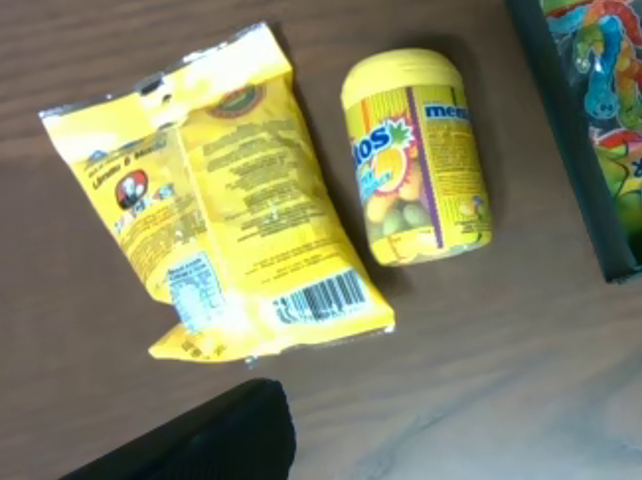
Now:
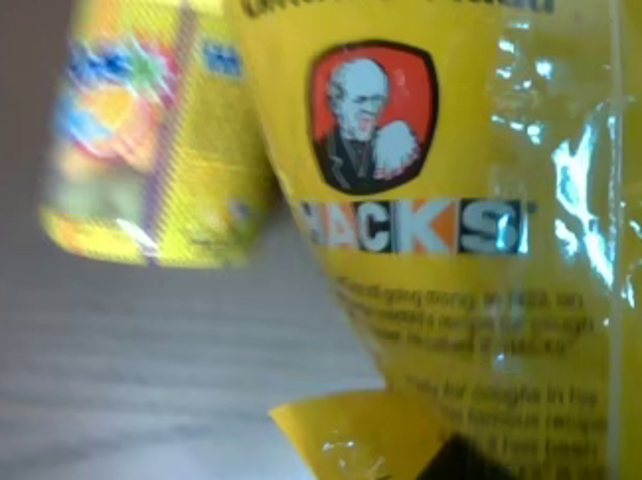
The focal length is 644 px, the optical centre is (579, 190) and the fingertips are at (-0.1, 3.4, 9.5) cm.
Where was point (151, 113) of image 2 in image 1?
[407, 153]
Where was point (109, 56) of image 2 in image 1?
[372, 132]
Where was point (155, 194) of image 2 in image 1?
[427, 202]
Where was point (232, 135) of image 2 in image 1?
[453, 152]
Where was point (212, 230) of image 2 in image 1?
[466, 215]
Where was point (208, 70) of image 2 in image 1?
[427, 117]
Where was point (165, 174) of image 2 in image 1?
[429, 188]
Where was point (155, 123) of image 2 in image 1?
[411, 158]
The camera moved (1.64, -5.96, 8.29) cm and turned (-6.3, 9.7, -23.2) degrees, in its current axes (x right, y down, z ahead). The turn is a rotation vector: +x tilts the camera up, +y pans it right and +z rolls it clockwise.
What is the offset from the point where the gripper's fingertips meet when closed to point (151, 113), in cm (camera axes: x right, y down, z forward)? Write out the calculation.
Same point in image 1: (407, 153)
Lens distortion: small
Corrected for the turn = (407, 153) rotated by (6.3, -9.7, 23.2) degrees = (328, -15)
Parallax in x = 328 - 151 = 177 px
Pixels from centre = 328 - 579 = -251 px
Depth = (focal length * move right - pixels from centre * move ahead) / parallax = (644 * 1.64 - (-251) * 8.29) / 177 = (1056.16 - (-2080.79)) / 177 = 3136.95 / 177 = 17.7 cm
Right of the camera = (x - centre x) * depth / focal length = (151 - 579) * 17.7 / 644 = -11.8 cm
Down from the camera = (y - centre y) * depth / focal length = (113 - 190) * 17.7 / 644 = -2.1 cm
From the fingertips = (right, down, depth) - fingertips = (-11.8, -2.1, 17.7) - (-0.1, 3.4, 9.5) = (-11.7, -5.5, 8.2) cm
Is that point where the fingertips would close? no
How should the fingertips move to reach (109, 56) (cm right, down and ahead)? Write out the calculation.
Same point in image 1: (372, 132)
Lens distortion: small
Corrected for the turn = (372, 132) rotated by (6.3, -9.7, 23.2) degrees = (299, -53)
Parallax in x = 299 - 109 = 190 px
Pixels from centre = 299 - 579 = -280 px
Depth = (focal length * move right - pixels from centre * move ahead) / parallax = (644 * 1.64 - (-280) * 8.29) / 190 = (1056.16 - (-2321.2)) / 190 = 3377.36 / 190 = 17.8 cm
Right of the camera ~ -13.2 cm
Down from the camera ~ -3.8 cm
From the fingertips = (right, down, depth) - fingertips = (-13.2, -3.8, 17.8) - (-0.1, 3.4, 9.5) = (-13.1, -7.2, 8.3) cm
Is that point where the fingertips would close? no
